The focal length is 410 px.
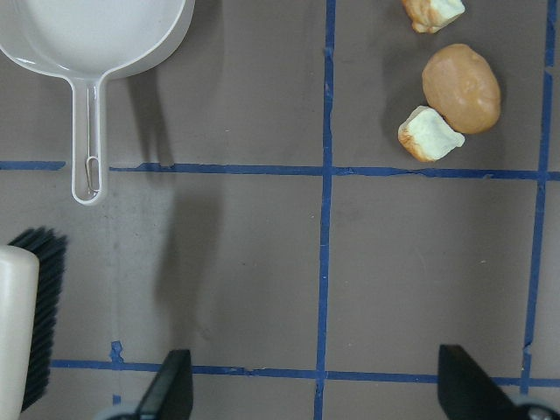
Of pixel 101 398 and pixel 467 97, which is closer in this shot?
pixel 467 97

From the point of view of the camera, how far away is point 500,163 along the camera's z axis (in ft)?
1.471

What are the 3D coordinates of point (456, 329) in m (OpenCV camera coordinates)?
(0.200, 0.137, 0.467)

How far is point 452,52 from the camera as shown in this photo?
15.78 inches

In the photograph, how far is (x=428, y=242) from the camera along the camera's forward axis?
0.460m

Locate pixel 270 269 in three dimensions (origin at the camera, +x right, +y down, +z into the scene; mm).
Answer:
(-13, 69, 470)

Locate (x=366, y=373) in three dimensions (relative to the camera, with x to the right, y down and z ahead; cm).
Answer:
(9.9, 19.1, 47.7)

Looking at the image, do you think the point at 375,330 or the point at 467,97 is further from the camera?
the point at 375,330

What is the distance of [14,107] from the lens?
1.530 ft

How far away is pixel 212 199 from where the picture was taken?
466mm

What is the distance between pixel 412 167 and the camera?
17.82 inches

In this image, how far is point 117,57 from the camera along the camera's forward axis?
1.485ft

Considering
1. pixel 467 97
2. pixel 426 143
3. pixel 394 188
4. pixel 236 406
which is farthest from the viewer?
pixel 236 406

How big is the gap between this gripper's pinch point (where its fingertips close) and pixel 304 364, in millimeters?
342

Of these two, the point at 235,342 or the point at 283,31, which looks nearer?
the point at 283,31

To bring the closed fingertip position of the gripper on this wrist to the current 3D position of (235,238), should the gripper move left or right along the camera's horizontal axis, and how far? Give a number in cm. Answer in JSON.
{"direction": "left", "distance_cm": 6.5}

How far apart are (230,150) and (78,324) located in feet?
0.909

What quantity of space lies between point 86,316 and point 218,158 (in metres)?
0.246

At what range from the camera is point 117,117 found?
0.462m

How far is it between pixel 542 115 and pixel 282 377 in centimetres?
41.5

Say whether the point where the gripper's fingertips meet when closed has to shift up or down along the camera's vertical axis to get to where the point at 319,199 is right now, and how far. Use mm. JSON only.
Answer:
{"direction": "up", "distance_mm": 69}

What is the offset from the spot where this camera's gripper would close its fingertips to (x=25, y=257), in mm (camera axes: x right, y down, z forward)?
(-224, -18, 176)

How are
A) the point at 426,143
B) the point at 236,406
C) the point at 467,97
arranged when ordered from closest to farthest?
the point at 467,97
the point at 426,143
the point at 236,406

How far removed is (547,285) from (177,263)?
423 millimetres

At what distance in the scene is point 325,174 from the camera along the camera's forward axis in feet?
1.501

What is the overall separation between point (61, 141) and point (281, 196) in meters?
0.261

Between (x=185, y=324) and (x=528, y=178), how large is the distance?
424mm
